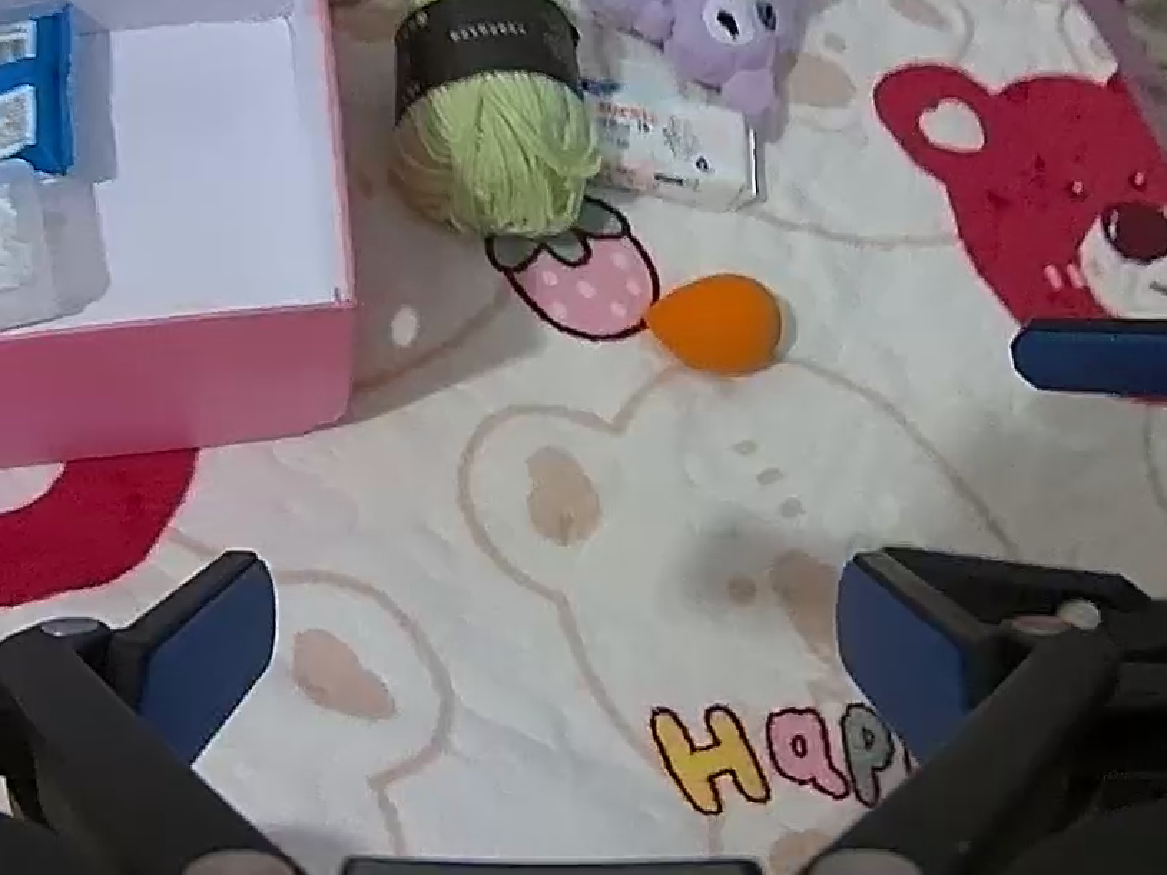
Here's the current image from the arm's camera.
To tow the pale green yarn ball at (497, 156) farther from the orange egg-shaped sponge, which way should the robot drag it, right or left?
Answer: left
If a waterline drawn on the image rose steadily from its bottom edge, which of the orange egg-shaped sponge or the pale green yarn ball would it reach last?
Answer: the pale green yarn ball
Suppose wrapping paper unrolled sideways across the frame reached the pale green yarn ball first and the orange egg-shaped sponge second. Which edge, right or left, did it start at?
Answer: left
